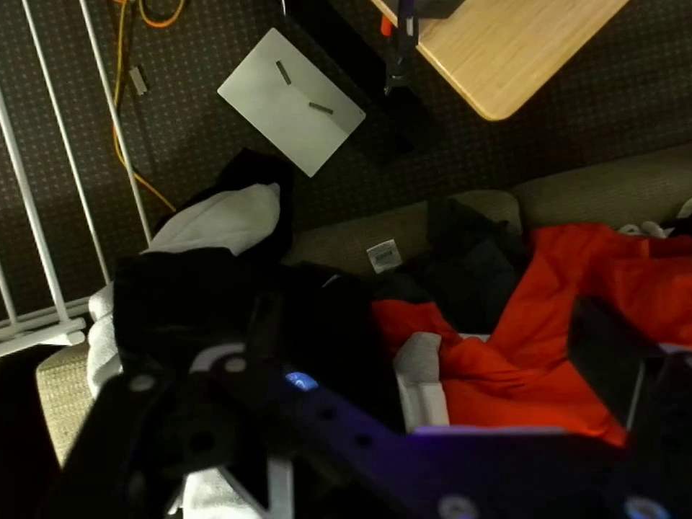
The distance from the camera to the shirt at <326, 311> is 610 millimetres.
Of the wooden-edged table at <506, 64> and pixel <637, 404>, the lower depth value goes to pixel <637, 404>.
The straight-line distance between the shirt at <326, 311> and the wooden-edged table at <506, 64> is 324 millimetres.
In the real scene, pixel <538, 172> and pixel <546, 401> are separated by 856 millimetres, point to point.
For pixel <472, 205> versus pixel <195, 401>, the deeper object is pixel <472, 205>.
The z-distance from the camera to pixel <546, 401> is 552 millimetres.
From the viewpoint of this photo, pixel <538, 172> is 1287 millimetres away.
